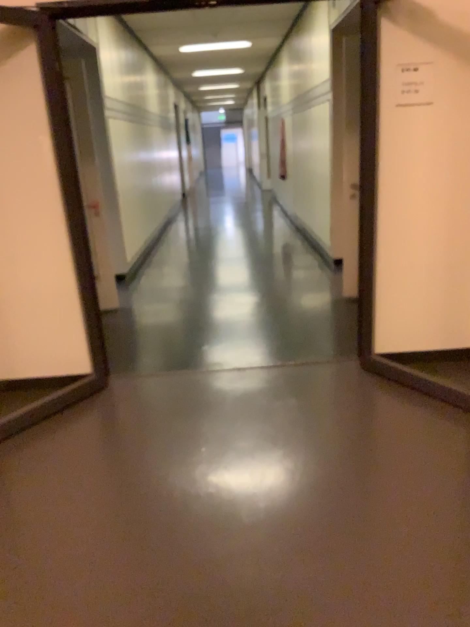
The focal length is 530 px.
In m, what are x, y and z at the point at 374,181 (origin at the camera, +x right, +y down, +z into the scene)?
(0.82, -0.73, 3.07)

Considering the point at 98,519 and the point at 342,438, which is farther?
the point at 342,438

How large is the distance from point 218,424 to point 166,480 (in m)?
0.54

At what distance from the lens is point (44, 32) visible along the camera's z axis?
2799 mm

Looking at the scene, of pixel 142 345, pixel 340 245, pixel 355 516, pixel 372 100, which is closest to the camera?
pixel 355 516

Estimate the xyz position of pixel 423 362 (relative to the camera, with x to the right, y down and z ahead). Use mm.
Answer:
(1189, 350, 3312)

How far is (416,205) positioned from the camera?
312 cm

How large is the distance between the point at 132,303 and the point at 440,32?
332cm

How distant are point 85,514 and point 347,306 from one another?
2.95m

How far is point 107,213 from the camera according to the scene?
16.3ft

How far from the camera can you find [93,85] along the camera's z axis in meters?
4.55

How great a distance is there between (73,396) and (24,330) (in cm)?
53

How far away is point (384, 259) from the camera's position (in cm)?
321

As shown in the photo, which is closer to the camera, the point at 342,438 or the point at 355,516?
the point at 355,516

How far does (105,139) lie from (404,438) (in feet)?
12.5

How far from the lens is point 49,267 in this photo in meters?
3.19

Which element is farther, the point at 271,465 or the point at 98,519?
the point at 271,465

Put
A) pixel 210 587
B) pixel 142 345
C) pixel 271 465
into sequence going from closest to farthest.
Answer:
pixel 210 587 → pixel 271 465 → pixel 142 345

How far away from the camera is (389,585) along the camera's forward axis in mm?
1776

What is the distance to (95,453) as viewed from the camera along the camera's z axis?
2660 mm

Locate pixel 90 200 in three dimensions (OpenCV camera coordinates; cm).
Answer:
(-127, -93, 467)

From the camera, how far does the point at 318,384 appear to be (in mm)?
3250

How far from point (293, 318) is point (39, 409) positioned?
2.15 meters
